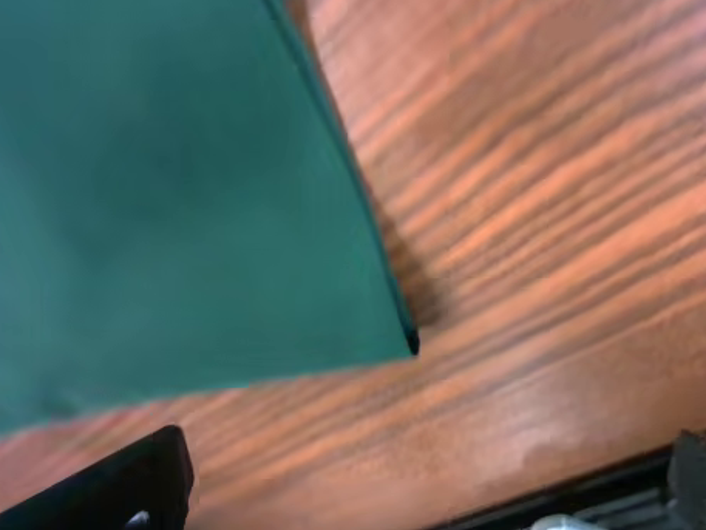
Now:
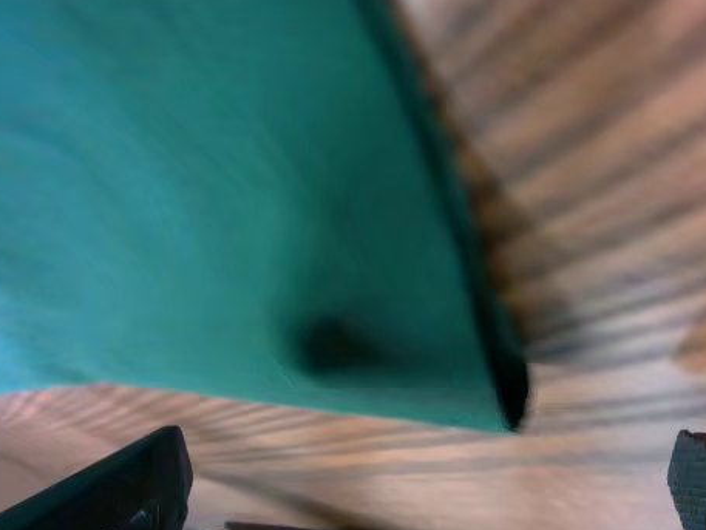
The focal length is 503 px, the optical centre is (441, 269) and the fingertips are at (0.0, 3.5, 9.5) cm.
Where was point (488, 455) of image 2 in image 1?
[394, 421]
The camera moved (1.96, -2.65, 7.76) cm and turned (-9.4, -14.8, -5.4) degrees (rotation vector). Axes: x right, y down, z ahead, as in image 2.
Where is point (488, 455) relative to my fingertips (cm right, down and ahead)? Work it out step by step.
In image 1: (394, 421)
Lens distortion: small
Without the rotation = (394, 421) rotated by (9.4, 14.8, 5.4) degrees = (514, 336)
Parallax in y = 336 - 455 = -119 px
Pixels from centre = 336 - 269 = 67 px
Depth = (focal length * move down - pixels from centre * move ahead) / parallax = (503 * (-2.65) - 67 * 7.76) / (-119) = (-1332.95 - 519.92) / (-119) = -1852.87 / (-119) = 15.6 cm
Right of the camera = (x - centre x) * depth / focal length = (488 - 441) * 15.6 / 503 = 1.5 cm
Down from the camera = (y - centre y) * depth / focal length = (455 - 269) * 15.6 / 503 = 5.8 cm
Offset = (right, down, depth) - fingertips = (1.5, 5.8, 15.6) - (0.0, 3.5, 9.5) = (1.5, 2.3, 6.1) cm
Between the fingers? no
